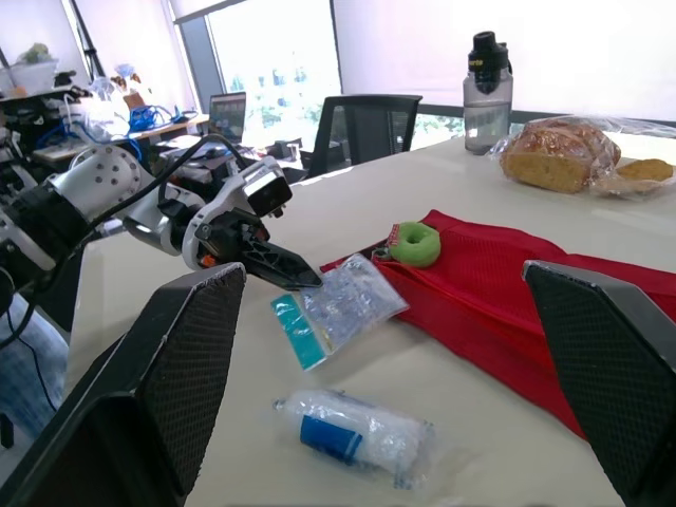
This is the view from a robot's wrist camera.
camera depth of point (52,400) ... 0.851 m
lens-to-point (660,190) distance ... 0.492 m
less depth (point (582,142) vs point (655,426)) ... Point (655,426)
